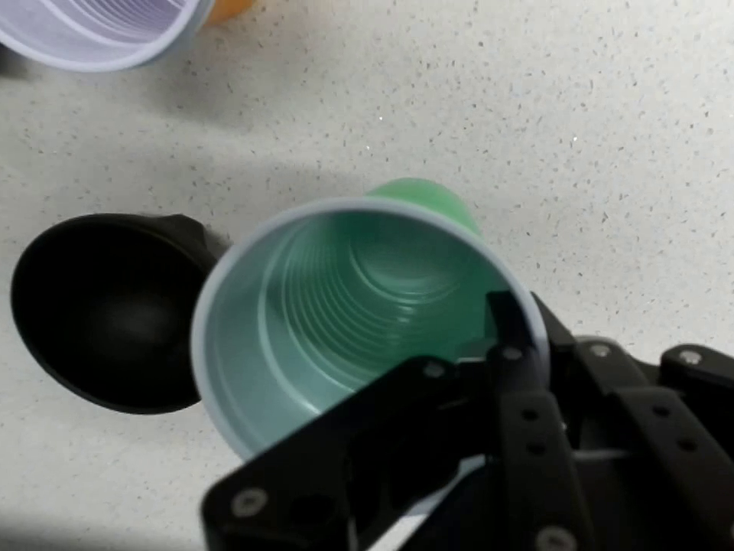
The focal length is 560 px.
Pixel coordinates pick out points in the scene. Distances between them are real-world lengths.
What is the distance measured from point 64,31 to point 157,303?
0.174 metres

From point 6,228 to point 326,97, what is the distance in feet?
0.741

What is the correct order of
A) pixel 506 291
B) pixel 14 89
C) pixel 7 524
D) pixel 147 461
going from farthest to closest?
pixel 7 524
pixel 147 461
pixel 14 89
pixel 506 291

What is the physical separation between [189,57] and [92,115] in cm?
7.0

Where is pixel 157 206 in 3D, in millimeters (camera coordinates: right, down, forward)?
(-130, -43, 362)

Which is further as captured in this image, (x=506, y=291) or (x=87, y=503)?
(x=87, y=503)

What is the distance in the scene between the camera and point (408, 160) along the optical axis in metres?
0.331

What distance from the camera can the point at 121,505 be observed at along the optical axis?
467mm

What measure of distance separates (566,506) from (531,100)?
278 mm

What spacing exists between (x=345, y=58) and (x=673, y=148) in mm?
194

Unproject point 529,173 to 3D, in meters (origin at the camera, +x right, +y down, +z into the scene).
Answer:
(0.096, -0.061, 0.326)

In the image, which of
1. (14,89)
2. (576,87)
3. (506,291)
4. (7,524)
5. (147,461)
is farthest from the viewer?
(7,524)

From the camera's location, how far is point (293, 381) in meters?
0.187

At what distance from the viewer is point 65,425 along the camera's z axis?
0.439m

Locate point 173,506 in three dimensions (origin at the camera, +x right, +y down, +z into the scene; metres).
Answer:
(-0.153, 0.184, 0.462)

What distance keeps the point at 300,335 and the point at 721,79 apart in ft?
0.886

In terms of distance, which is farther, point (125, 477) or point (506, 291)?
point (125, 477)

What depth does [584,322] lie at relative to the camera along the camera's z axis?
35.9 cm

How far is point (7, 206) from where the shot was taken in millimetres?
374

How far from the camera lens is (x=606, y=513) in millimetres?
81

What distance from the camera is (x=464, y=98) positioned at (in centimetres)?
31.3

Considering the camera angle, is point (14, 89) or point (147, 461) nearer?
point (14, 89)

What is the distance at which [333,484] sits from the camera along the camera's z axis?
91 millimetres
